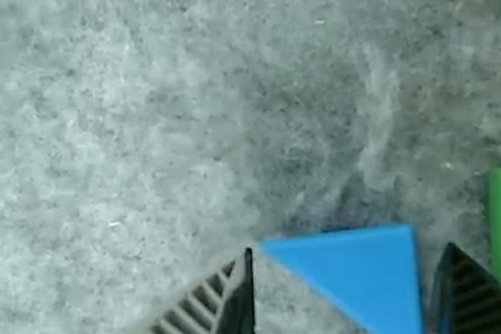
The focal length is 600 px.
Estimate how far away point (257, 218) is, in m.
0.135
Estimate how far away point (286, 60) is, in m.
0.130
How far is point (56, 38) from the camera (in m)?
0.128
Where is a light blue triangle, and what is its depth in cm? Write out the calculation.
Pixel: (364, 269)
Opposite edges: (340, 309), (405, 225)
Size in the image = √((405 − 340)² + (309 − 225)²) = 106 px
Actual size ≈ 2.3 cm
Depth = focal length × actual size ÷ size in the image = 600 × 2.3 ÷ 106 = 13.0 cm
